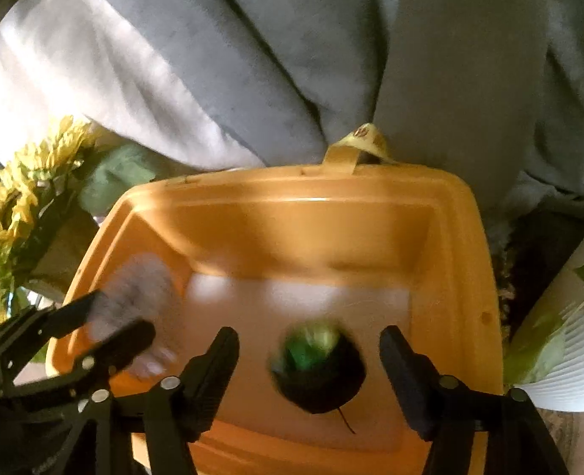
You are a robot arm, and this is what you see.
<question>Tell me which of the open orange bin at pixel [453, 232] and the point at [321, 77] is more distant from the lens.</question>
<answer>The point at [321, 77]</answer>
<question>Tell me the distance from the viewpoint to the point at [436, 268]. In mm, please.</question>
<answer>Approximately 141 millimetres</answer>
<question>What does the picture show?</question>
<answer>Black gripper fingers reach over an open orange bin holding a blurry dark and green object, with grey fabric behind it and yellow flowers to the left.</answer>
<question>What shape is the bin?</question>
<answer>Rectangular with rounded corners</answer>
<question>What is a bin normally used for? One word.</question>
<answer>Storage</answer>
